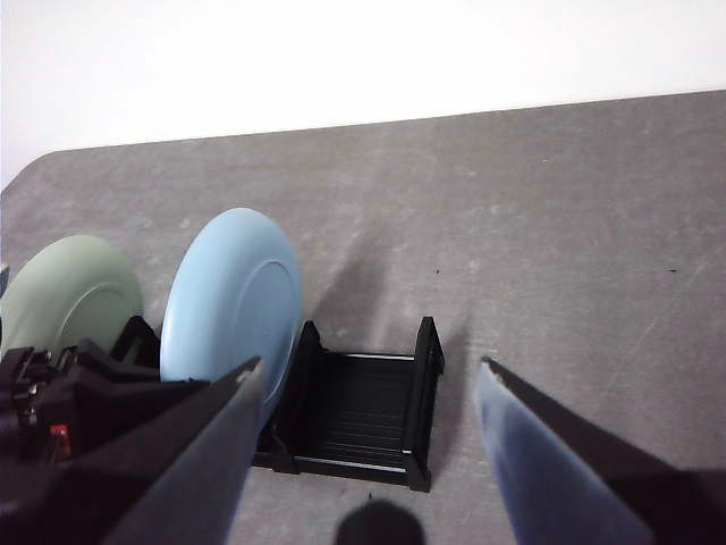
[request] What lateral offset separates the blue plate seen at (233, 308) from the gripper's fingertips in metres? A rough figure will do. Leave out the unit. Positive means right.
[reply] -0.09
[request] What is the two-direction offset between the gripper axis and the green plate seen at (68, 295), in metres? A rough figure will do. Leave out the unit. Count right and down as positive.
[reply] [-0.24, +0.10]
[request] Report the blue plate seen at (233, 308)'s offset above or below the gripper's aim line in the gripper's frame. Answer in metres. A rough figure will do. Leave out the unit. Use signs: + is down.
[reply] +0.07
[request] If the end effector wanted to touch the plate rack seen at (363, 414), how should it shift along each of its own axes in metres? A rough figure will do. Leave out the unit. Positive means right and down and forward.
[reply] [-0.01, +0.22, +0.27]
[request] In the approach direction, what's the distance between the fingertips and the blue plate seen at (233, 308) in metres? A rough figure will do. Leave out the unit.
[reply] 0.18
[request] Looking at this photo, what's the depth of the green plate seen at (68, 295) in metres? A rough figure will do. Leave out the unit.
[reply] 0.41
